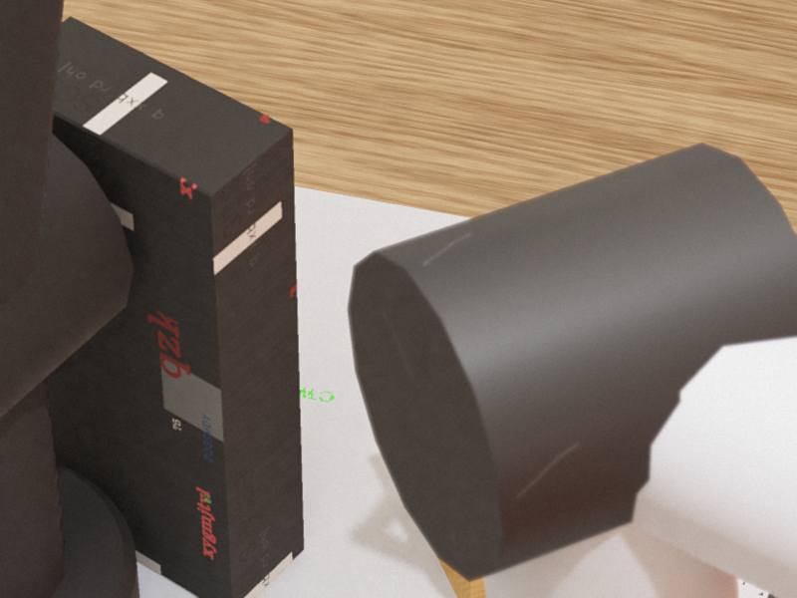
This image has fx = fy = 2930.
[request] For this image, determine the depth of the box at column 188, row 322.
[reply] 0.891 m
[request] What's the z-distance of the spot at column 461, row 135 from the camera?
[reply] 2.582 m
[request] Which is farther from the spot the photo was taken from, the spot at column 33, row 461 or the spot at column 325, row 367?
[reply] The spot at column 325, row 367
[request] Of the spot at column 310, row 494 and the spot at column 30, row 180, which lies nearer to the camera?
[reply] The spot at column 30, row 180
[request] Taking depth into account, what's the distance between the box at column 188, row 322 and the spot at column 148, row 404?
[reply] 0.052 m
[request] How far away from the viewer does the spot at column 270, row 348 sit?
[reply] 0.916 m
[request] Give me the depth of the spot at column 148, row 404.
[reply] 0.933 m
